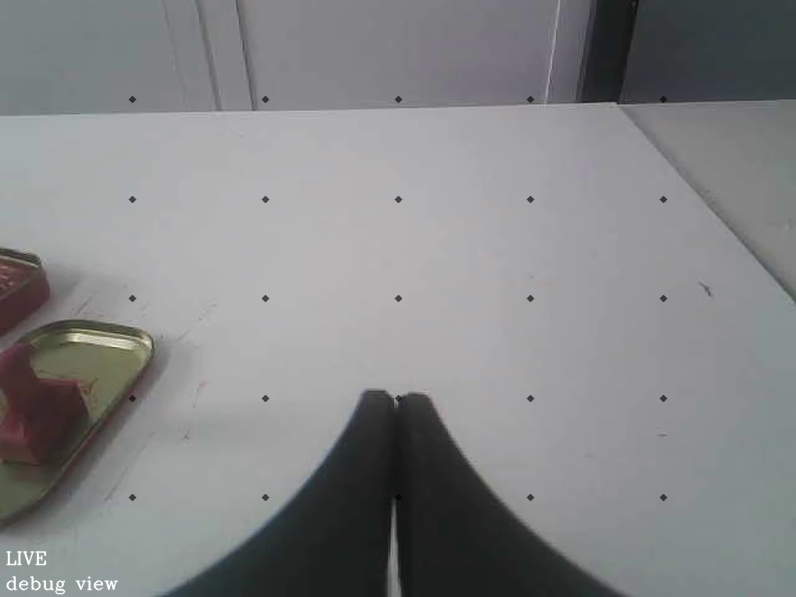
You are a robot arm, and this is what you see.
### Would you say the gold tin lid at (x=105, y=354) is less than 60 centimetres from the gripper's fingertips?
yes

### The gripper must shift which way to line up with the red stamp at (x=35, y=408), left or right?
left

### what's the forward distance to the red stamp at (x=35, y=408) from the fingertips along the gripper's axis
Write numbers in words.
seventeen centimetres

